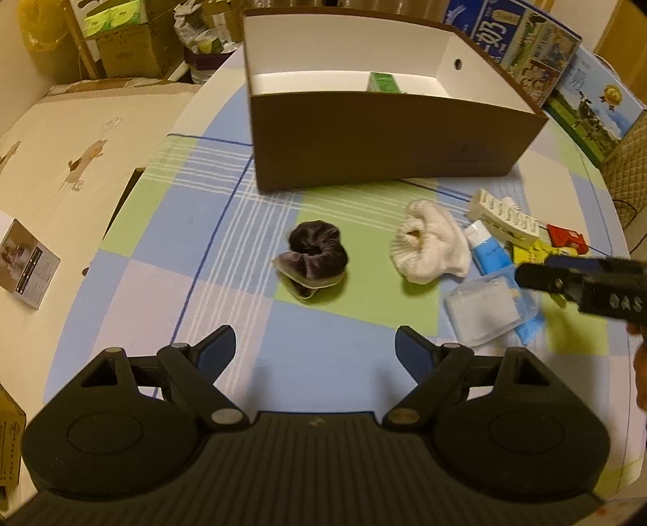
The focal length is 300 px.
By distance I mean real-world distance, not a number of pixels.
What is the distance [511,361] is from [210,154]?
0.341 m

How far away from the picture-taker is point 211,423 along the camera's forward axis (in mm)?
57

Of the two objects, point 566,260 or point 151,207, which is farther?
point 151,207

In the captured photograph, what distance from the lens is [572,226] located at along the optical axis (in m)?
0.334

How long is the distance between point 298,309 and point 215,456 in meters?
0.201

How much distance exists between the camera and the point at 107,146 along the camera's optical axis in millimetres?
681

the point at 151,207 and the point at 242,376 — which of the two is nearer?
the point at 242,376

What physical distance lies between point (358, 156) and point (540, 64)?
0.499 m

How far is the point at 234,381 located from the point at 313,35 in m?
0.444

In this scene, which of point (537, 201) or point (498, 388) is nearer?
point (498, 388)

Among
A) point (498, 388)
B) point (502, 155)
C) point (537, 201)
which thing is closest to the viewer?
point (498, 388)

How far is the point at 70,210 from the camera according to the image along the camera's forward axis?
1.884 ft

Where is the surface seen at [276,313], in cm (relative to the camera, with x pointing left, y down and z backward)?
(3.3, 4.6, -24.4)

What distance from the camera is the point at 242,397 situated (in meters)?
0.208

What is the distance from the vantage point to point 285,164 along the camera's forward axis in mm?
268

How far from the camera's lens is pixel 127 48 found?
726 millimetres

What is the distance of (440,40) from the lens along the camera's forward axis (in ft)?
1.234

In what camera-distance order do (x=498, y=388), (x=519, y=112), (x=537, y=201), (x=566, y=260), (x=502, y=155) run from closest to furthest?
(x=498, y=388) < (x=566, y=260) < (x=519, y=112) < (x=502, y=155) < (x=537, y=201)

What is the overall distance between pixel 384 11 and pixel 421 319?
4.942 ft

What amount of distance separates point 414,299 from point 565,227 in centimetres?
30.0

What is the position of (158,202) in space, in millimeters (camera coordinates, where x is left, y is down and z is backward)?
(167, -57, -285)

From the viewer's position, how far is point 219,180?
1.000 feet

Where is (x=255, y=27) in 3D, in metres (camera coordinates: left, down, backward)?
(0.084, -0.316, -0.323)
